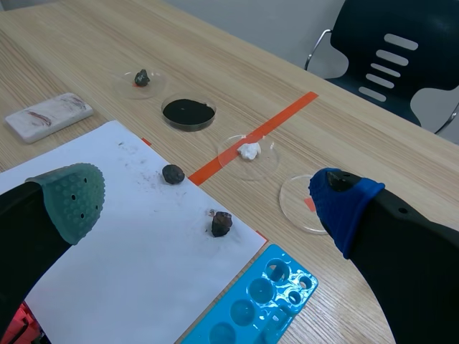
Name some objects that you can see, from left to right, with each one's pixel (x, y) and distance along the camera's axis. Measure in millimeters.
1. clear petri dish: [124, 84]; 498 mm
2. dark rock: [141, 78]; 493 mm
3. white paper sheet: [150, 265]; 295 mm
4. dark rock: [172, 174]; 358 mm
5. black powder dish: [186, 112]; 461 mm
6. dark rock: [221, 223]; 316 mm
7. white clay lump: [247, 151]; 405 mm
8. blue plastic tray: [259, 307]; 211 mm
9. clear petri dish: [265, 163]; 408 mm
10. clear petri dish: [296, 203]; 367 mm
11. black chair: [394, 50]; 956 mm

